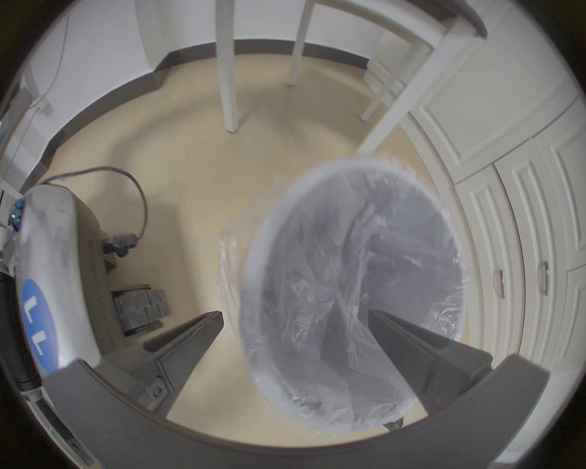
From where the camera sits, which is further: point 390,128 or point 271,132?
point 271,132

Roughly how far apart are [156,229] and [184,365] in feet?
1.177

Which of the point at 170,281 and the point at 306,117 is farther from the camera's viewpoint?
the point at 306,117

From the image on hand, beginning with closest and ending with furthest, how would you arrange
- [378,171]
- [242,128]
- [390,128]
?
[378,171] → [390,128] → [242,128]

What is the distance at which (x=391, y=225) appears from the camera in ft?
0.552

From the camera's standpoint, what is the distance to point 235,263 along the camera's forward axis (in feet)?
1.009

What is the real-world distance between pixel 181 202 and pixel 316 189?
13.46 inches

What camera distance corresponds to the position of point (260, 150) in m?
0.383

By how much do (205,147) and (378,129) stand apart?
40.7cm

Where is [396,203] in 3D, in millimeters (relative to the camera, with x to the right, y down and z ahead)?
(109, -34, 149)

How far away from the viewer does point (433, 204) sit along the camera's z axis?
0.428 feet

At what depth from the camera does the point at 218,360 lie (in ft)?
0.820

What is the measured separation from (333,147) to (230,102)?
31.0 centimetres

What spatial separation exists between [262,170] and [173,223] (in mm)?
242

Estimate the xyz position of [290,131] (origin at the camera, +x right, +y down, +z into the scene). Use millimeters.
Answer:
(-7, -308, 420)

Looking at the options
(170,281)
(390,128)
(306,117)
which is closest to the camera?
(390,128)

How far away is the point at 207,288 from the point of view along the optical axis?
284mm

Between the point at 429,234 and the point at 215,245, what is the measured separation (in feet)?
1.173

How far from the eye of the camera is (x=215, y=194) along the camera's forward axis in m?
0.333

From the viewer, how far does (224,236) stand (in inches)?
12.44

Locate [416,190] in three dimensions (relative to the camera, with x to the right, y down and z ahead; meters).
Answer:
(0.124, -0.045, 0.131)

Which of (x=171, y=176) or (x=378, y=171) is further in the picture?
(x=171, y=176)

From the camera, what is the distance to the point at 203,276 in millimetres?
288
